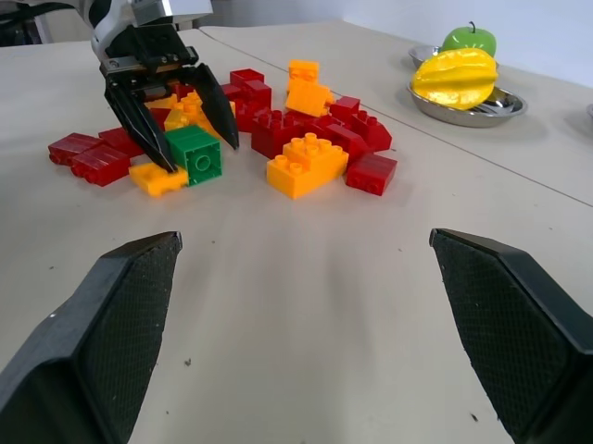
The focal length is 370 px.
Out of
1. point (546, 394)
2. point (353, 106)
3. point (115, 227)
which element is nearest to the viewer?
point (546, 394)

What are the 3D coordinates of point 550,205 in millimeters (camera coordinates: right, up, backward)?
(208, 11, -290)

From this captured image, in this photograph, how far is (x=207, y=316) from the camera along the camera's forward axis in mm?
187

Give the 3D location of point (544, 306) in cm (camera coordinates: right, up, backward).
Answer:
(4.4, -1.5, -6.3)

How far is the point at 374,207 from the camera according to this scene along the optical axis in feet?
0.90

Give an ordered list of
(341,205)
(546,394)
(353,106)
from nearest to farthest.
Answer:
(546,394)
(341,205)
(353,106)

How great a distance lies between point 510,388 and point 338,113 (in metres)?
0.32

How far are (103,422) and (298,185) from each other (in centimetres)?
22.3

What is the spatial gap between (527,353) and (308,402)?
111 mm

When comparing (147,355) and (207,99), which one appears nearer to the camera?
(147,355)

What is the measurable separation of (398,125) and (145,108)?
26.2 centimetres

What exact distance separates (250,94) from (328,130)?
112 millimetres

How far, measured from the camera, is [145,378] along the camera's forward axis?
0.254ft

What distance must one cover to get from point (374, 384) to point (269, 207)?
0.467 feet

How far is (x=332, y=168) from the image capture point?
0.29 m

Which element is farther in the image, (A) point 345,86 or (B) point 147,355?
(A) point 345,86

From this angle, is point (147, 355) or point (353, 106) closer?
point (147, 355)

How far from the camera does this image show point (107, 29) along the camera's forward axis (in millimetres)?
259

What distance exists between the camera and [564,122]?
441mm

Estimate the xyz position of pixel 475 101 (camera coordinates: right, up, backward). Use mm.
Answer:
(217, 139, -427)

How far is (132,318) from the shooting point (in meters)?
0.07

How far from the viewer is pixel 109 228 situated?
237 mm

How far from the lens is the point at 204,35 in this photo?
669 millimetres
